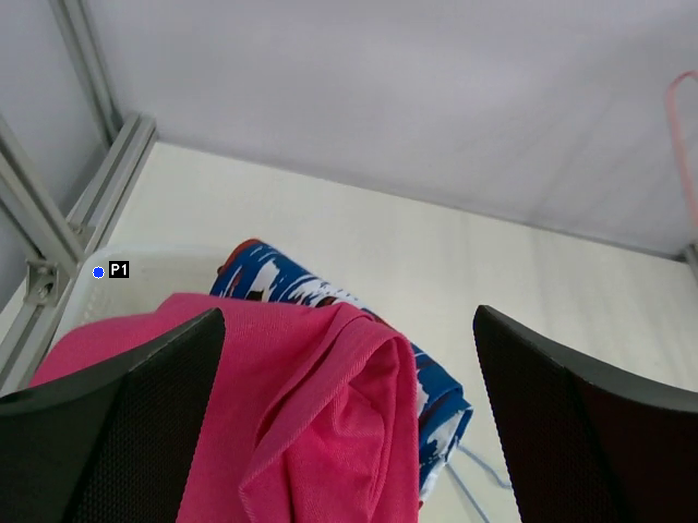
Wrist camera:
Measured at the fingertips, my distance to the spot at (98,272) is 42.4 cm.
